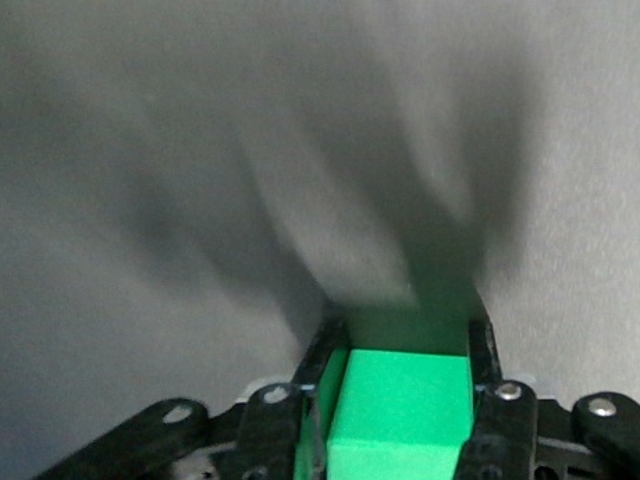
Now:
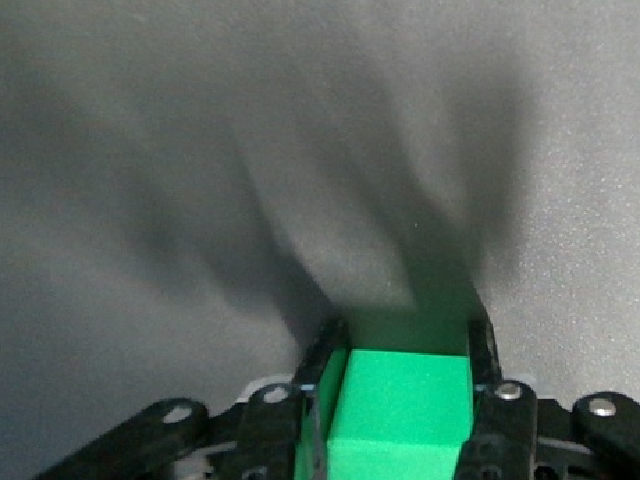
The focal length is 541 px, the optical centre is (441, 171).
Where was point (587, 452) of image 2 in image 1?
on the gripper
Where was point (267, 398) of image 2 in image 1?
on the gripper
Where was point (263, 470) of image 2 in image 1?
on the gripper
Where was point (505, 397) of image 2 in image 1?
on the gripper
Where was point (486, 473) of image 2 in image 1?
on the gripper
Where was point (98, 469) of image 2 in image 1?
on the gripper
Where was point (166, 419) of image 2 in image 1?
on the gripper
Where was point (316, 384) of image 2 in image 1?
on the gripper
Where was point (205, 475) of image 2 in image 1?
on the gripper
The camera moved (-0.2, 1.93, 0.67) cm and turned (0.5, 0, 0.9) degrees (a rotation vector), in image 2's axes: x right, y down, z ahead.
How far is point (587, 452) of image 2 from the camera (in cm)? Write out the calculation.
Same point in image 1: it moves with the camera, so can't triangulate
Depth ≈ 10.4 cm
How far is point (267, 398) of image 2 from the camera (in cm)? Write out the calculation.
Same point in image 1: it moves with the camera, so can't triangulate
Depth ≈ 11.6 cm
